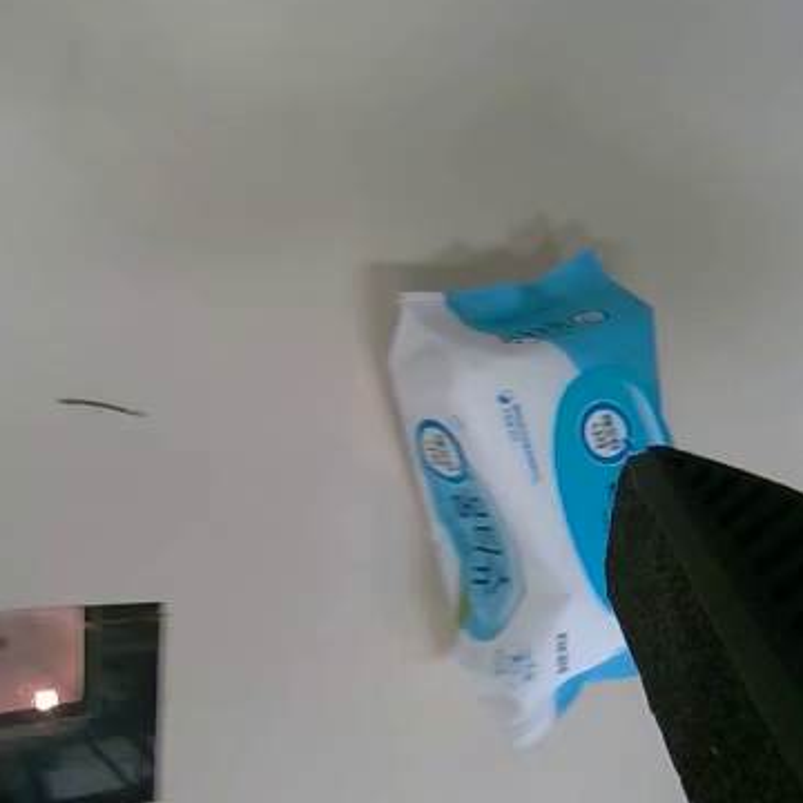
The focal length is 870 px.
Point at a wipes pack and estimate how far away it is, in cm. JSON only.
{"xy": [498, 507], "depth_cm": 25.0}
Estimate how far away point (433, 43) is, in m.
0.280
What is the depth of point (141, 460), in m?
0.240
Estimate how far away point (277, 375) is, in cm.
25.9
